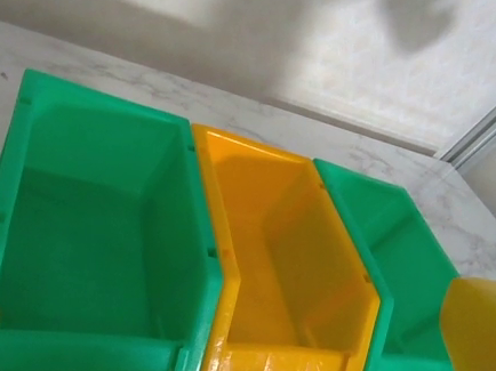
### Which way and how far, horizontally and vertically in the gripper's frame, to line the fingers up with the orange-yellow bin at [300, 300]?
63 millimetres right, then 195 millimetres down

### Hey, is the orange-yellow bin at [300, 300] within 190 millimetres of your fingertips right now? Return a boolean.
false

